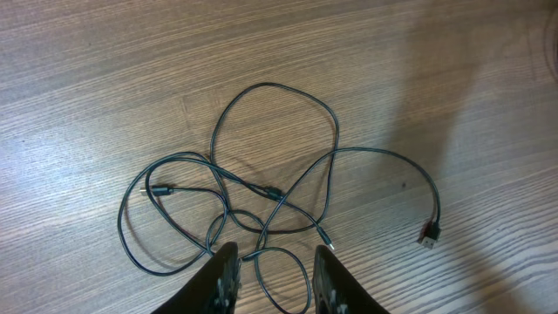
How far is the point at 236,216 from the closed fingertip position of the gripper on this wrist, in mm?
230

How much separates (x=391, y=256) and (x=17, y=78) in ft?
1.496

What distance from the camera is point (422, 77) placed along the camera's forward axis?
0.365m

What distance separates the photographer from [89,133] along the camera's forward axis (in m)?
0.288

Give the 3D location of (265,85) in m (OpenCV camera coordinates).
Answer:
(-0.016, -0.083, 0.324)

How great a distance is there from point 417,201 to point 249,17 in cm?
30.6

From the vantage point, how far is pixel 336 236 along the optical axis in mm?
341

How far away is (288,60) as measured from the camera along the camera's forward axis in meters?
0.330

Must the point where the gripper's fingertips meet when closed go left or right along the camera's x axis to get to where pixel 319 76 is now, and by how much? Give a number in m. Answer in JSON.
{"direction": "right", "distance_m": 0.049}

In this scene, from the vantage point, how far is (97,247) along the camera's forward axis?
11.40 inches

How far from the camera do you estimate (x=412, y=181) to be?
1.187 feet

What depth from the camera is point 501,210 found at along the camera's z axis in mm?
389

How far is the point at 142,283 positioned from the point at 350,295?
0.305 meters

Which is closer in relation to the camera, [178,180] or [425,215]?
[178,180]

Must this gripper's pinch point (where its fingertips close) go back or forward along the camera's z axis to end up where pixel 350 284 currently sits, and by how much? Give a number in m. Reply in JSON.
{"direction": "back", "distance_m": 0.029}

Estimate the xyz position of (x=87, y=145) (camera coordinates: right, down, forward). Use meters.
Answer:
(-0.197, -0.013, 0.288)

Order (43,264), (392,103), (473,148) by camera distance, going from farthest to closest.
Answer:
(473,148), (392,103), (43,264)

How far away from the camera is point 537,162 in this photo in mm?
402

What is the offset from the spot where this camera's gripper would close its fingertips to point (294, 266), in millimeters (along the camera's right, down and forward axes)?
(18, 94, 236)

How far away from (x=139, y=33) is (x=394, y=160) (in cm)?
32.9

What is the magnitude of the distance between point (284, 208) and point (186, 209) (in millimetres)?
110

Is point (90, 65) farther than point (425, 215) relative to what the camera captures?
No

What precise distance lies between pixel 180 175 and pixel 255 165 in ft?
0.273

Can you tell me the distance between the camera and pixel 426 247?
0.363 m

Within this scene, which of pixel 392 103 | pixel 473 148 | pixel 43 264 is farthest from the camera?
pixel 473 148

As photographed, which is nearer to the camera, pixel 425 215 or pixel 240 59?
pixel 240 59

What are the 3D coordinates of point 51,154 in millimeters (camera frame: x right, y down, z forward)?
(-230, -3, 281)
